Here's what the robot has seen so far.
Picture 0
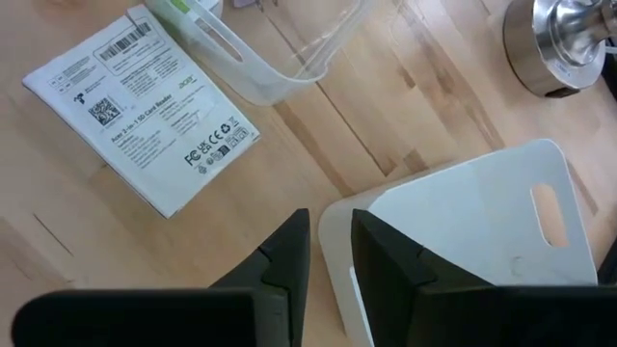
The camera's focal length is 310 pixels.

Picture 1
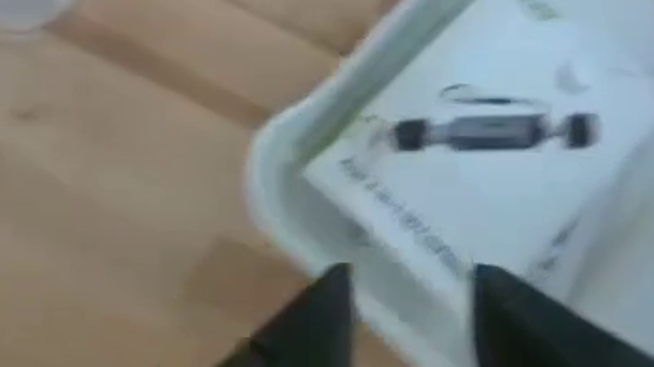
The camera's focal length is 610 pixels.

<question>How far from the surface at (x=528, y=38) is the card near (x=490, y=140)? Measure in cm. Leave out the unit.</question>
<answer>4.1</answer>
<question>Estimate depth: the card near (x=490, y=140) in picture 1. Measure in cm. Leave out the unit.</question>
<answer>21.8</answer>
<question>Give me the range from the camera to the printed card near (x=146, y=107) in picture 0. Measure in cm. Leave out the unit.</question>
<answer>19.9</answer>
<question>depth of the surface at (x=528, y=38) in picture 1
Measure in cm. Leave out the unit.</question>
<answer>22.1</answer>
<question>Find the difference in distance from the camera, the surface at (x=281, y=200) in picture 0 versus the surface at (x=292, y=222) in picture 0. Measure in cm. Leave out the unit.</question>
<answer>15.0</answer>
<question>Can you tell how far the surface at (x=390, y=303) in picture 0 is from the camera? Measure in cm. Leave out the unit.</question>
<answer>7.2</answer>
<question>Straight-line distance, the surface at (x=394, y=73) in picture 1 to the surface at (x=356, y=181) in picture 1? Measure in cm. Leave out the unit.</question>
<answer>4.2</answer>
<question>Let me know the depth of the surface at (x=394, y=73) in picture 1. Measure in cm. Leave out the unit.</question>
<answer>22.0</answer>
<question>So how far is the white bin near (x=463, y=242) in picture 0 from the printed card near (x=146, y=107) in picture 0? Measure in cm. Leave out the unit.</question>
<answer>28.2</answer>
